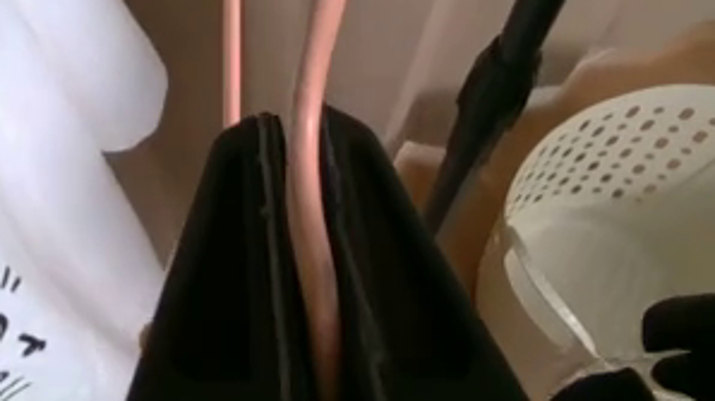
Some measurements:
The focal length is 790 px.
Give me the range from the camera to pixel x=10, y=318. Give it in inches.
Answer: Approx. 17.2 inches
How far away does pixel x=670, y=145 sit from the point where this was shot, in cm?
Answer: Approx. 113.0 centimetres
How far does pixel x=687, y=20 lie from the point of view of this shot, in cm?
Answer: Approx. 141.3 centimetres
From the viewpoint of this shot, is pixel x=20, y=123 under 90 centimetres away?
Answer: Yes
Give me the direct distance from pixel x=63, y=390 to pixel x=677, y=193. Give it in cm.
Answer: Approx. 92.1 centimetres
